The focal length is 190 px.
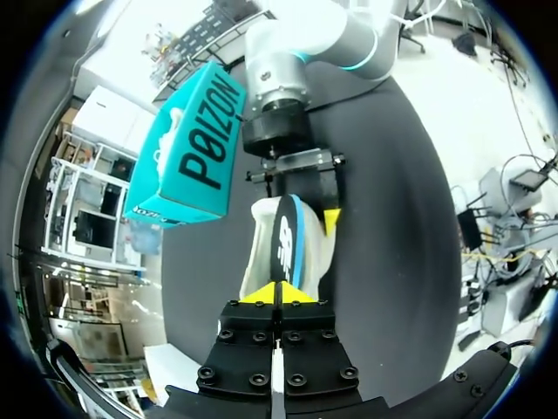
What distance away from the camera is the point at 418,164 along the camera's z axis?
0.693 ft

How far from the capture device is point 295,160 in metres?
0.231

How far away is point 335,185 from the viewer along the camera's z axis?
22.1 cm

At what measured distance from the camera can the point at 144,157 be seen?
433 mm

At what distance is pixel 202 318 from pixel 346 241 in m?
0.350

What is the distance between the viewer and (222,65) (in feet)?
7.064

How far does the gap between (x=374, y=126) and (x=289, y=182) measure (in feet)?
0.602

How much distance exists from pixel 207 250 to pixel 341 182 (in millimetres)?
307

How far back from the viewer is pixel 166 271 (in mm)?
456

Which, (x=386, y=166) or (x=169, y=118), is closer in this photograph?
(x=386, y=166)

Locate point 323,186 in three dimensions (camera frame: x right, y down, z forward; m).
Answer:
(0.055, -0.035, 0.228)

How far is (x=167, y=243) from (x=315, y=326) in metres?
0.541

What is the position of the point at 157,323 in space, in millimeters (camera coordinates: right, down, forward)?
(-1688, 1503, 1788)

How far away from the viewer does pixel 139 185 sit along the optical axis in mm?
422

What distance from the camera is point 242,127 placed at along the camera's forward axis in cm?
18.6

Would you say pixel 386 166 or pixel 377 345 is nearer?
pixel 377 345

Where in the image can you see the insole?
(287, 238)

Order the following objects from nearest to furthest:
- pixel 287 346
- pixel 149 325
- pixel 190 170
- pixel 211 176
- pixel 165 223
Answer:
pixel 287 346 < pixel 190 170 < pixel 211 176 < pixel 165 223 < pixel 149 325
